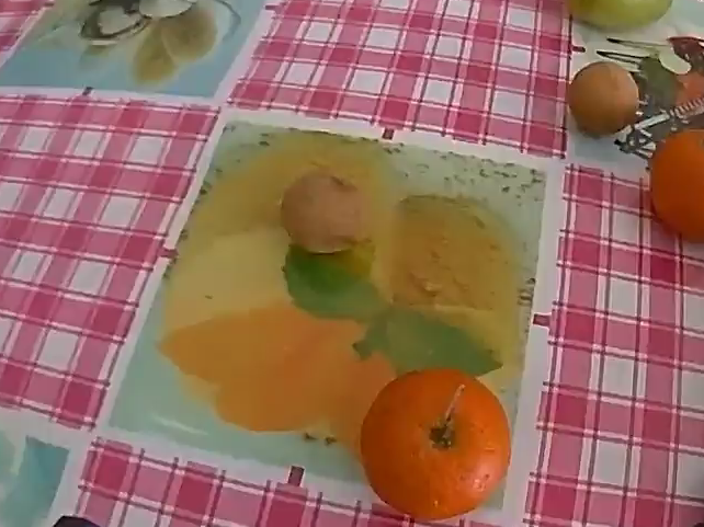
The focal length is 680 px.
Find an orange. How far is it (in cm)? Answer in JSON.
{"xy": [435, 445], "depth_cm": 15.5}
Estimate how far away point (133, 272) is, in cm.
20.8
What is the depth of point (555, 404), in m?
0.187
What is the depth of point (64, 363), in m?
0.195
